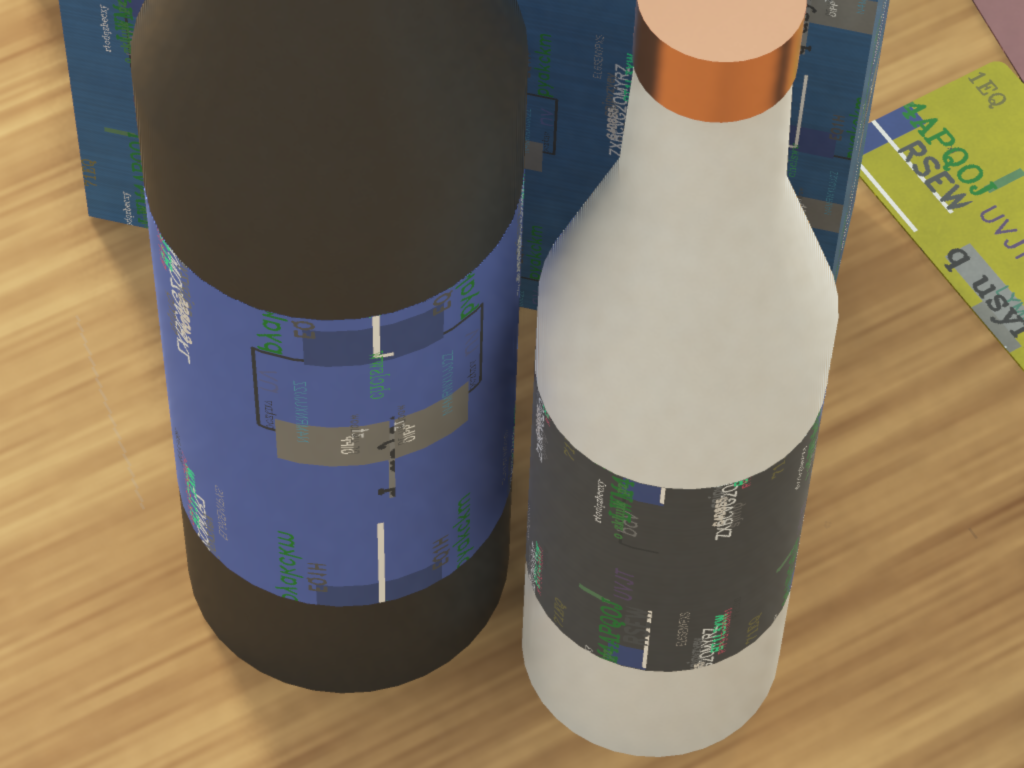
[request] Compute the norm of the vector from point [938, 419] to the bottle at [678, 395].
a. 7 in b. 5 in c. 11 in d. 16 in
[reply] a
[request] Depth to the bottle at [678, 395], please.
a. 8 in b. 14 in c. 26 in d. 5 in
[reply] c
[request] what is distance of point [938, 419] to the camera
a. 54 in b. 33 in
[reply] b
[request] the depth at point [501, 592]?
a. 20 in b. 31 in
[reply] b
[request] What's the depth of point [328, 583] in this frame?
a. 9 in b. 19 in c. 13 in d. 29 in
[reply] d
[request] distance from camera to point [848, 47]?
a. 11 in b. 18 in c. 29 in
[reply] c
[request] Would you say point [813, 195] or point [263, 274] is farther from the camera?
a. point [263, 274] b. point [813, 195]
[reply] b
